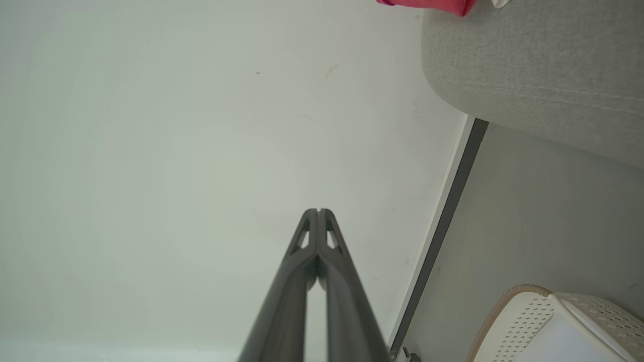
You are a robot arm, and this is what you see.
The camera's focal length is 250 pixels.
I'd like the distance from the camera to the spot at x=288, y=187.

0.680m

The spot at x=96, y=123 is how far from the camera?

0.583m

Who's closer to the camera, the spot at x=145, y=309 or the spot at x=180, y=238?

The spot at x=180, y=238

